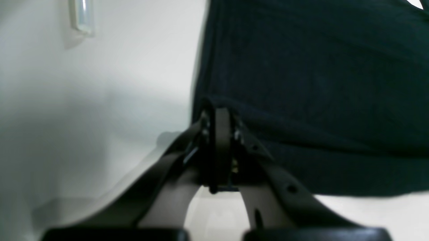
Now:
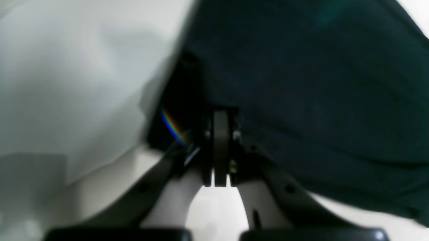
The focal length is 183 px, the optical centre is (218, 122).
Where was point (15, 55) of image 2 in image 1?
[109, 67]
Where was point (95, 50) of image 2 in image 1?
[155, 56]
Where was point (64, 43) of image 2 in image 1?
[136, 55]
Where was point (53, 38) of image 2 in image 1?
[129, 53]
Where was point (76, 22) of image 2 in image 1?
[141, 41]
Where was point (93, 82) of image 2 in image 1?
[157, 77]
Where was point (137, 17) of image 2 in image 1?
[177, 31]
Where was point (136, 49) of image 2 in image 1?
[180, 52]
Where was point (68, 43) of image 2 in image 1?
[138, 55]
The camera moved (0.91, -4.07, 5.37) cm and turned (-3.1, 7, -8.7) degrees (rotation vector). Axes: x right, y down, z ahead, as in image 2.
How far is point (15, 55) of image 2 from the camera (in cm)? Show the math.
Match in image 1: (109, 67)
Lens distortion: too large to triangulate
Depth ≈ 11.6 cm
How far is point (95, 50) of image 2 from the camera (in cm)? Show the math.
Match in image 1: (155, 56)
Lens distortion: small
Corrected for the turn = (155, 56) rotated by (3.1, -7, 8.7) degrees = (140, 30)
Parallax in x = 140 − 95 = 45 px
Pixels from centre = 140 − 218 = -78 px
Depth = (focal length × move right − pixels from centre × move ahead) / parallax = (183 × 0.91 − (-78) × 5.37) / 45 = (166.53 − (-418.86)) / 45 = 585.39 / 45 = 13.0 cm
